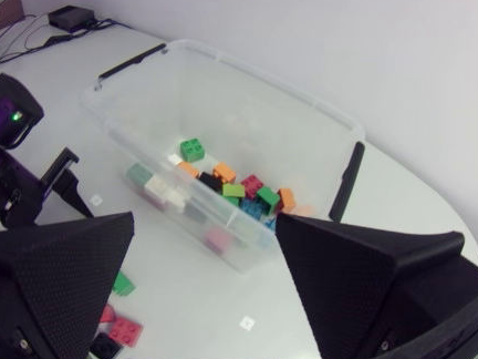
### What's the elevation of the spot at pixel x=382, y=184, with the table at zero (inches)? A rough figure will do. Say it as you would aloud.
Zero inches

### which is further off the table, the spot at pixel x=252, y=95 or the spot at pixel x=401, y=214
The spot at pixel x=252, y=95

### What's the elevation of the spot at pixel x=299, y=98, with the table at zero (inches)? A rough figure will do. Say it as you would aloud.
Seven inches

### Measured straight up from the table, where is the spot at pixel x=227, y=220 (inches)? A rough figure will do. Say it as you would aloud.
Seven inches

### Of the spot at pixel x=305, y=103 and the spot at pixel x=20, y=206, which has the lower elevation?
The spot at pixel x=20, y=206

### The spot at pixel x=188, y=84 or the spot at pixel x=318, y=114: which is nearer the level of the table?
The spot at pixel x=188, y=84

